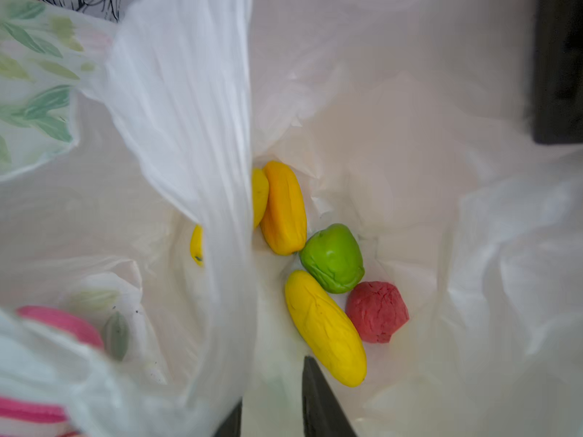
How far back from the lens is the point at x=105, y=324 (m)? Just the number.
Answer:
0.180
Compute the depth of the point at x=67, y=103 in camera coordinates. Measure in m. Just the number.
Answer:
0.247
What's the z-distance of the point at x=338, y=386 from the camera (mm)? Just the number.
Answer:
262
